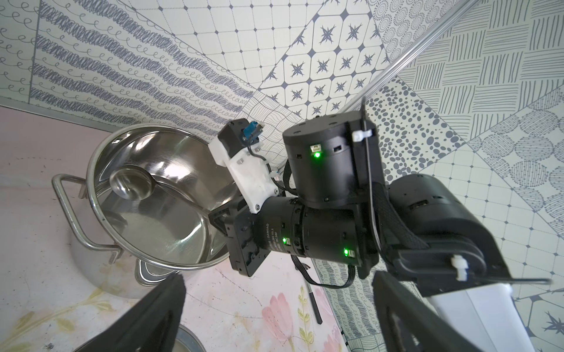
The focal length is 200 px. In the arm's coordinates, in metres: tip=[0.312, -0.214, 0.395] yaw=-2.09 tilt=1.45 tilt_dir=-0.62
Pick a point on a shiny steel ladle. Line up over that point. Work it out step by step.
Shiny steel ladle: pixel (132, 181)
Spot straight below the gripper: below the picture
Gap right in the picture: about -0.122 m
Gap up in the picture: about 0.244 m
Picture right, in the arm's axes = (cos(yaw), sin(yaw)) = (cos(-2.09), sin(-2.09)) = (-0.496, -0.868)
Picture up, in the arm's axes = (-sin(yaw), cos(yaw)) = (0.868, -0.496)
Move = gap right * picture right + gap up * picture up = -0.122 * (-0.496, -0.868) + 0.244 * (0.868, -0.496) = (0.272, -0.015) m
Target = tip + move = (0.312, -0.214) + (0.272, -0.015) = (0.584, -0.229) m
Distance to move = sqrt(0.272^2 + (-0.015)^2) = 0.272 m
Lined up before the move (within 0.02 m)? 0.272 >= 0.02, so no
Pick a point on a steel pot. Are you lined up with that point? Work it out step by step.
Steel pot: pixel (151, 237)
Spot straight below the gripper: below the picture
Gap right in the picture: about -0.039 m
Gap up in the picture: about 0.213 m
Picture right, in the arm's axes = (cos(yaw), sin(yaw)) = (cos(-2.09), sin(-2.09)) = (-0.496, -0.868)
Picture up, in the arm's axes = (-sin(yaw), cos(yaw)) = (0.868, -0.496)
Move = gap right * picture right + gap up * picture up = -0.039 * (-0.496, -0.868) + 0.213 * (0.868, -0.496) = (0.204, -0.072) m
Target = tip + move = (0.312, -0.214) + (0.204, -0.072) = (0.516, -0.286) m
Distance to move = sqrt(0.204^2 + (-0.072)^2) = 0.216 m
Lined up (within 0.02 m)? 0.216 >= 0.02, so no
